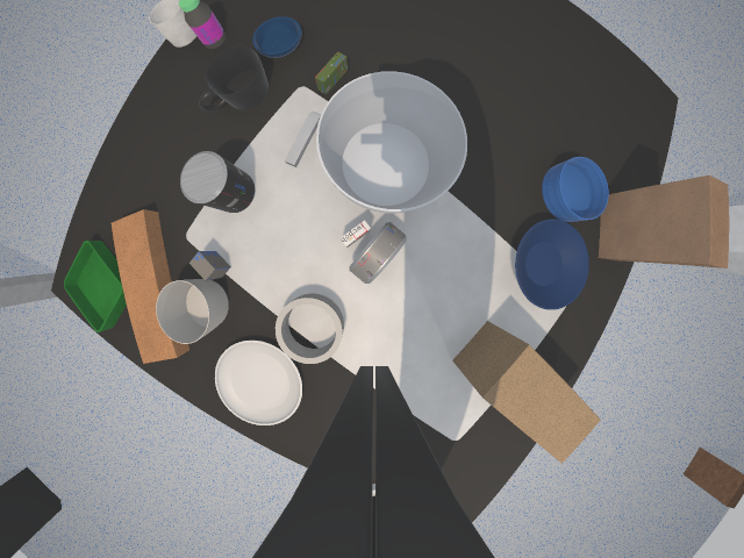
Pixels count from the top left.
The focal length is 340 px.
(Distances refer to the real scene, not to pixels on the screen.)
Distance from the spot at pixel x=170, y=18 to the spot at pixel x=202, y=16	5.3 inches
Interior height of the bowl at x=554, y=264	1.2 inches
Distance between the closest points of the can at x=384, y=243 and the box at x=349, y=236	0.4 inches
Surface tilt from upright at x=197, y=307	90°
